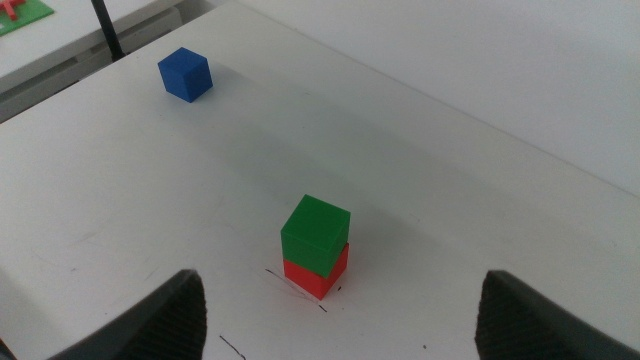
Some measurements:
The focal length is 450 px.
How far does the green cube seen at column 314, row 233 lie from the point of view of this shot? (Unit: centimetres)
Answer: It's about 41.3 cm away.
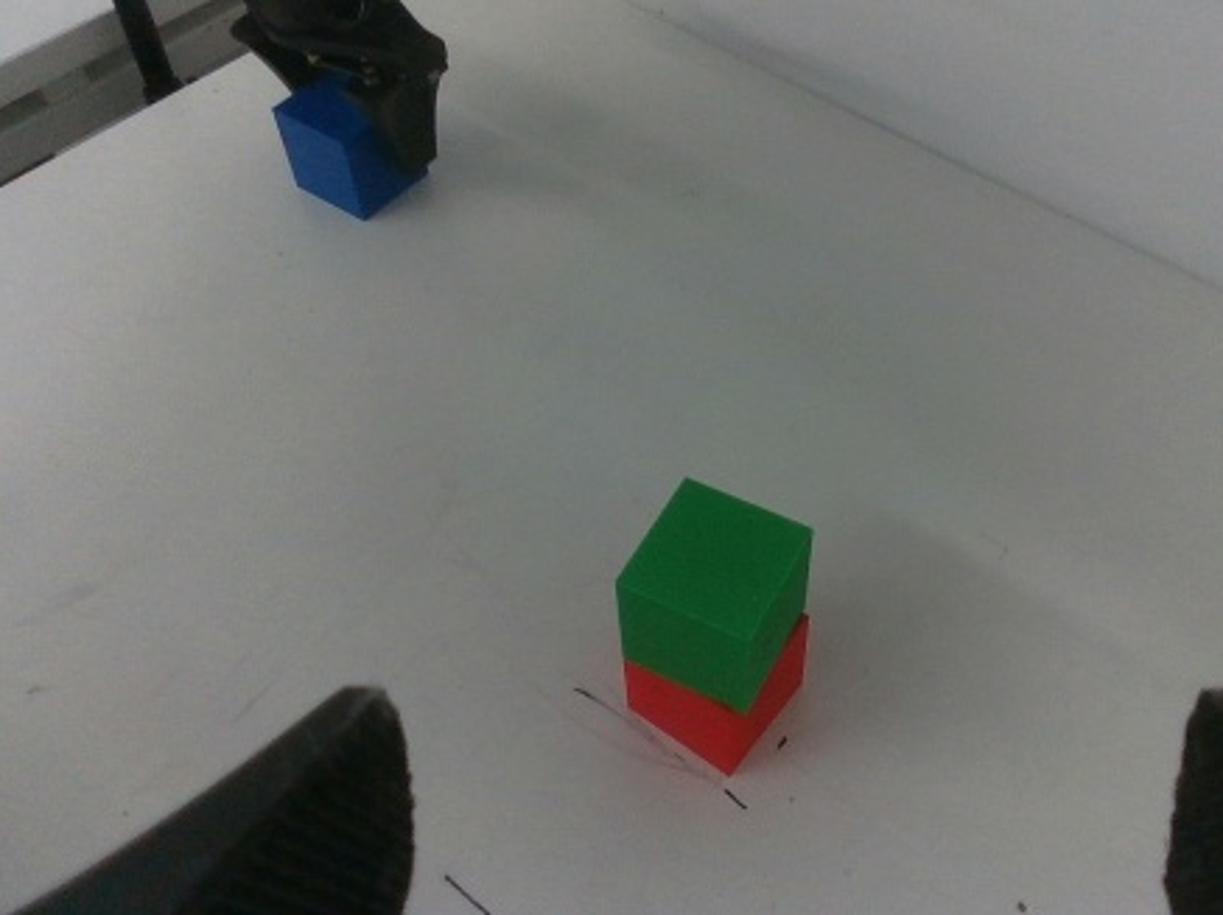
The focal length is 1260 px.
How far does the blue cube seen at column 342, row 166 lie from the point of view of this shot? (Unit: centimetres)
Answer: It's about 64.7 cm away.
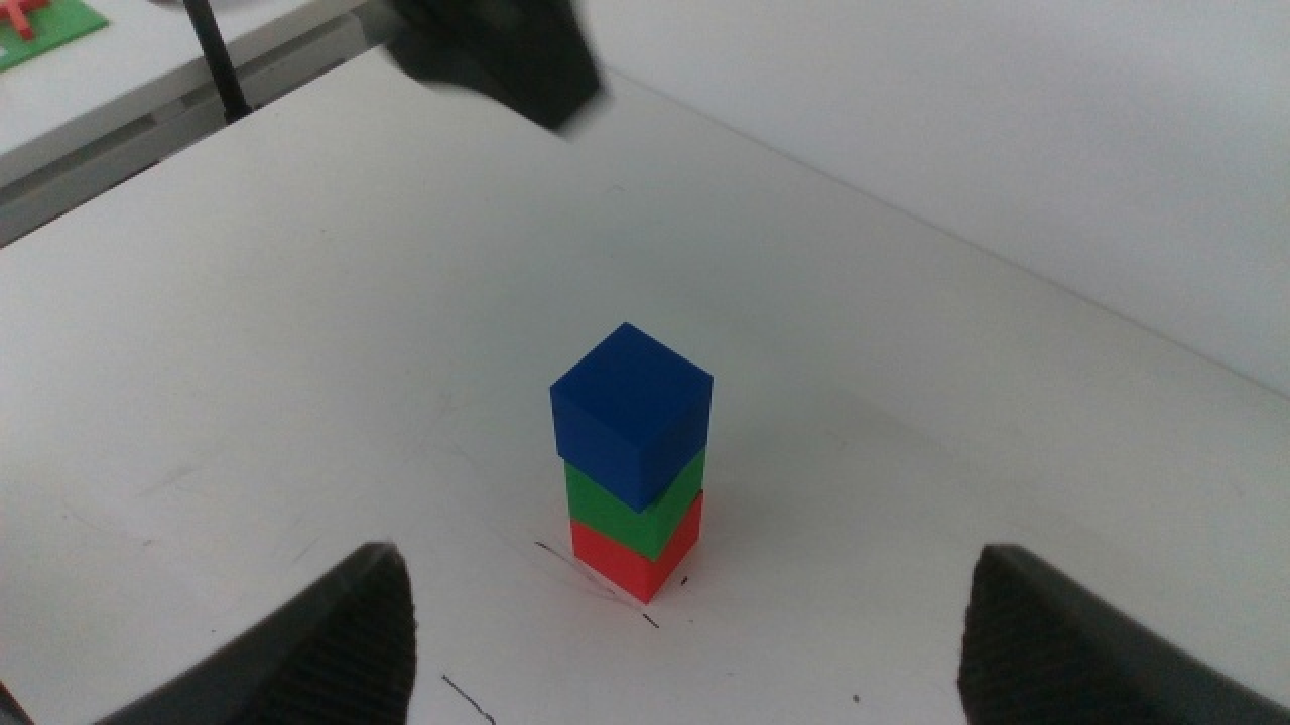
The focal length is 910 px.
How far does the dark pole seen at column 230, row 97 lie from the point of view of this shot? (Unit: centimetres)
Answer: It's about 81.6 cm away.
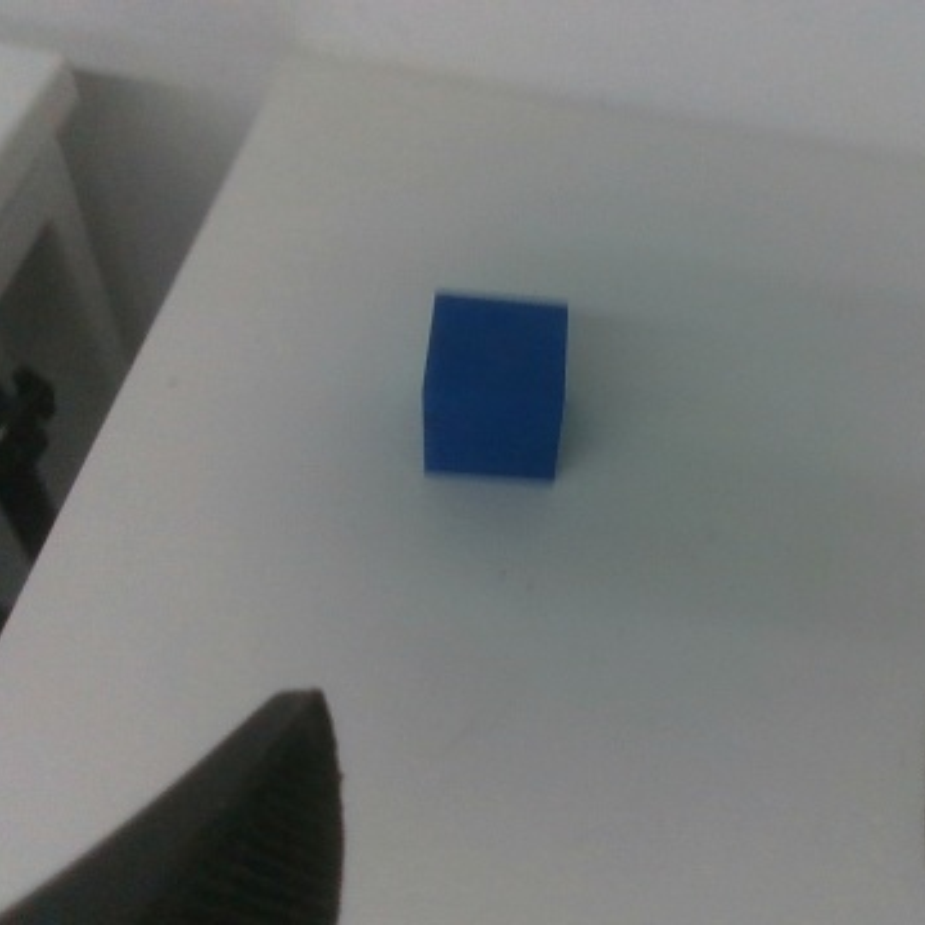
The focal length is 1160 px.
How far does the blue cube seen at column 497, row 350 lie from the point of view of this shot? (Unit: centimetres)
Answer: It's about 41.4 cm away.
